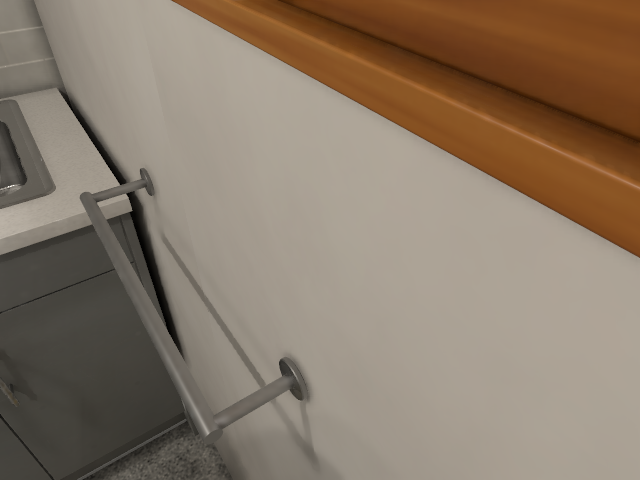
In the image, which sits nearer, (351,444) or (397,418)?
(397,418)

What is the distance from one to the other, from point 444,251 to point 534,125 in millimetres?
68

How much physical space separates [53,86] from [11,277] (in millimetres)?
630

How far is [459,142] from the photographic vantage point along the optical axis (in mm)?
165

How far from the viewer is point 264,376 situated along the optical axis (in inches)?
21.78

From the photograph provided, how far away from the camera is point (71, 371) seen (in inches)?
40.15

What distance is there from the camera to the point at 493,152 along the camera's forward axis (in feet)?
0.507

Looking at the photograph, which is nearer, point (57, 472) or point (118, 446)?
point (57, 472)

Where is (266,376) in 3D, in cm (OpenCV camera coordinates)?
(-6.3, 16.1, 54.5)

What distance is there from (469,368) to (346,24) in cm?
17.4

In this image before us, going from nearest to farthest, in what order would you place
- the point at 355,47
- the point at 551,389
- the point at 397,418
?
the point at 551,389
the point at 355,47
the point at 397,418

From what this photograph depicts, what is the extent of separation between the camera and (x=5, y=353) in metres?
0.903

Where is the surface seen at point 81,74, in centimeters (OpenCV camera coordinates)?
(-46.3, -32.1, 89.8)

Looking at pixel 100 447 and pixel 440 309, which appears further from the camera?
pixel 100 447

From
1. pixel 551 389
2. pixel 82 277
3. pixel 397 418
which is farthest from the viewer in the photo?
pixel 82 277

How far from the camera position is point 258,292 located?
448 mm

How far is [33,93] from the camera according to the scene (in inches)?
47.00

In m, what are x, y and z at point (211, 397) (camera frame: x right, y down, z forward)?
(-0.247, 0.359, 1.054)

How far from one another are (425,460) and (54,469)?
1214 millimetres

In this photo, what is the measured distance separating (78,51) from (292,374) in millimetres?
731

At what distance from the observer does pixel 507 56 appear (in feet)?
0.526

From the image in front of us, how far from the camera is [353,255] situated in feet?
0.870

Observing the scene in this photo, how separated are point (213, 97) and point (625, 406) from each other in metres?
0.321
